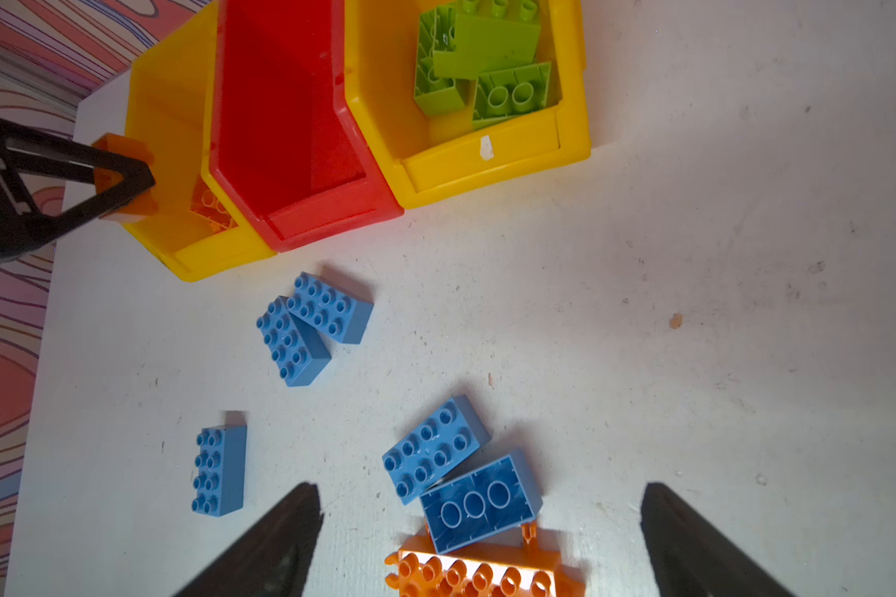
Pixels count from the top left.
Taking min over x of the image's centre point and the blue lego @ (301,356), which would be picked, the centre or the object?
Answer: the object
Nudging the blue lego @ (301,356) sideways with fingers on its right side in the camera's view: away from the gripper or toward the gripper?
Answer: away from the gripper
